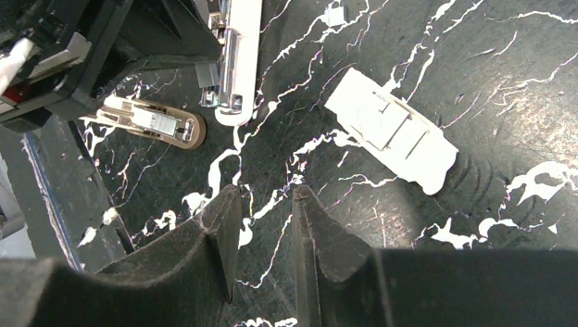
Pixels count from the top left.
**Question:** Estimate how far from the lens the spot at (33, 118) is.
**Answer:** The camera is 17.0cm from the spot at (33, 118).

**Question:** The spot at (355, 203): more than 51cm from the lens or not?
**Answer:** no

**Question:** Is the separation between the spot at (286, 109) and the camera under 11cm?
**Answer:** no

**Question:** Does the spot at (106, 288) or the spot at (533, 148) sit farther from the camera?
**Answer:** Probably the spot at (533, 148).

**Question:** I want to know how far the spot at (441, 98) is from the camera.
**Answer:** 21.8cm.

